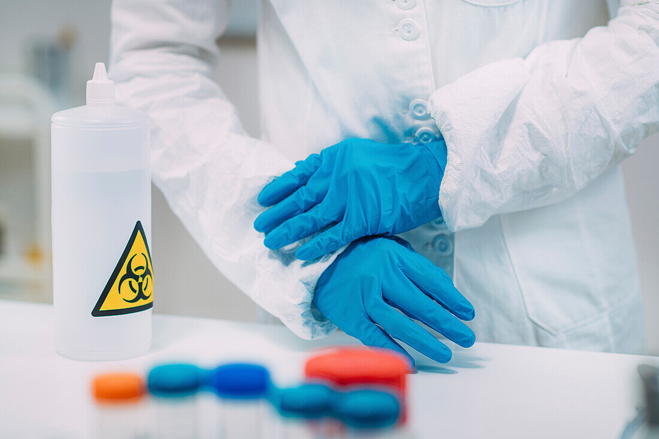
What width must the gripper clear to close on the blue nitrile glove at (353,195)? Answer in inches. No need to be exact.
3 inches
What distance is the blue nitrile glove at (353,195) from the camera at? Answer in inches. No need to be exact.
31 inches
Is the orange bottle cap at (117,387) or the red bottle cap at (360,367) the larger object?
the red bottle cap
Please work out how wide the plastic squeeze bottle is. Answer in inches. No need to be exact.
3 inches
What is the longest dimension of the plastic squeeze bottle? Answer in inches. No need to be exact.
9 inches
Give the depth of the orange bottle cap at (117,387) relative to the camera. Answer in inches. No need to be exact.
21 inches
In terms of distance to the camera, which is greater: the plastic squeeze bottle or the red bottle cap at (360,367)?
the plastic squeeze bottle
